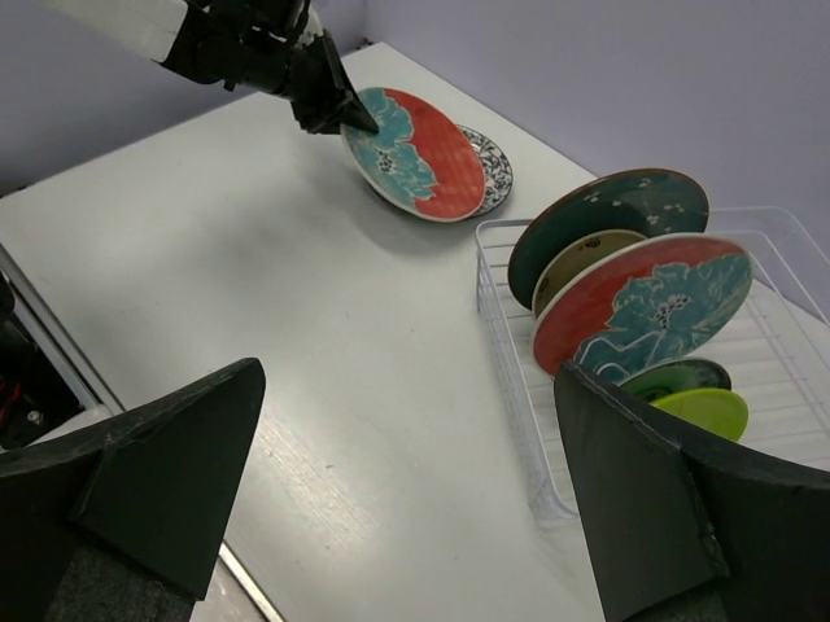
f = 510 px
Question: Which half of the photo would a careless crop have to discard to lose the dark green plate seen at [650, 201], right or left? Return JSON.
Answer: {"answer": "right"}

Question: Would a small pan to the left move the dark green plate seen at [650, 201] closer to the edge of the picture? Return JSON.
Answer: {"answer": "yes"}

Question: If a hook dragged the red-and-teal plate seen at [646, 305] horizontally until it lined up with the picture's centre, would it move left or right? Return JSON.
Answer: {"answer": "left"}

Question: Which way should the gripper drift, right or left, to steer clear of the red-and-teal plate seen at [646, 305]? Return JSON.
Answer: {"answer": "left"}

